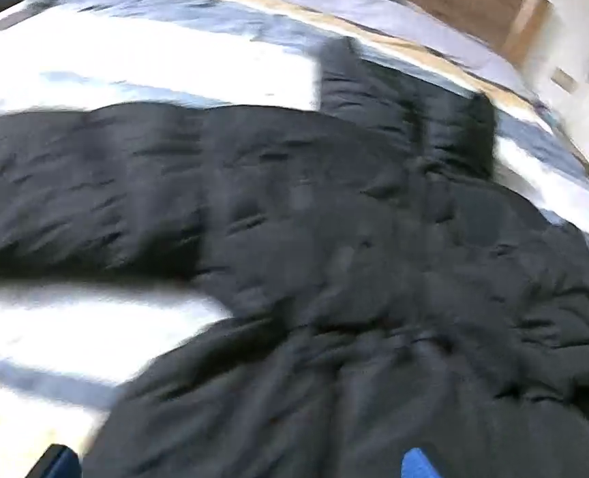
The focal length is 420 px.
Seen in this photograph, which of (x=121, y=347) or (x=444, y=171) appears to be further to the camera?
(x=444, y=171)

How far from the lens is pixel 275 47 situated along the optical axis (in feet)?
2.653

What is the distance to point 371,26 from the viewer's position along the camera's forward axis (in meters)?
1.331

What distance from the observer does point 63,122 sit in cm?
34.3

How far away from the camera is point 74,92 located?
18.85 inches

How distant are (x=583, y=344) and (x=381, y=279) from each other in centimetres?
20.6

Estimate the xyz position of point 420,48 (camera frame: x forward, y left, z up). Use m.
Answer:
(1.341, -0.457, 0.695)

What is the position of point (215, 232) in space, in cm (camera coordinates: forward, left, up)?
(30.7, 5.8, 0.5)

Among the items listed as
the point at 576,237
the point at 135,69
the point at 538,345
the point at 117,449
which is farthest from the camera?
the point at 135,69

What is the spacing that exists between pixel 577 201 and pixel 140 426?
105.9 centimetres

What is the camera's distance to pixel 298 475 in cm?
18.2

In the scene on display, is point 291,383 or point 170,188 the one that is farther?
point 170,188

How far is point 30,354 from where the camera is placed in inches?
8.91

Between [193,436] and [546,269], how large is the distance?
0.330 m

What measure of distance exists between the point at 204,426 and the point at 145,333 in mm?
98

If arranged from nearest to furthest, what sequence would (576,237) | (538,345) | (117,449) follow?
(117,449)
(538,345)
(576,237)

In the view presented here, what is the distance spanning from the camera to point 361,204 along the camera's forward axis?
402mm

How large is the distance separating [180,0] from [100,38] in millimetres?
405

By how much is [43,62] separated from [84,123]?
310 millimetres

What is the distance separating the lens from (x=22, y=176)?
0.915 feet

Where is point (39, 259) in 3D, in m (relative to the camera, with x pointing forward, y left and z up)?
(0.252, 0.174, -0.007)

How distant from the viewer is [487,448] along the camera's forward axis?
8.64 inches

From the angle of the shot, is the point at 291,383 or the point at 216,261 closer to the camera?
the point at 291,383
